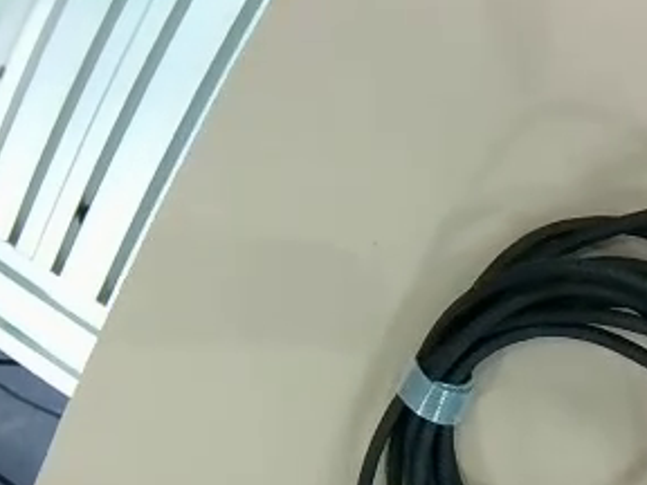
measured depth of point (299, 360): 23.5 centimeters
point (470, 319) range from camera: 20.5 centimeters
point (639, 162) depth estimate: 20.1 centimeters
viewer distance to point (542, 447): 22.4 centimeters
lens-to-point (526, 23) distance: 20.0 centimeters
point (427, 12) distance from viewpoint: 20.5 centimeters
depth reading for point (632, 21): 19.4 centimeters
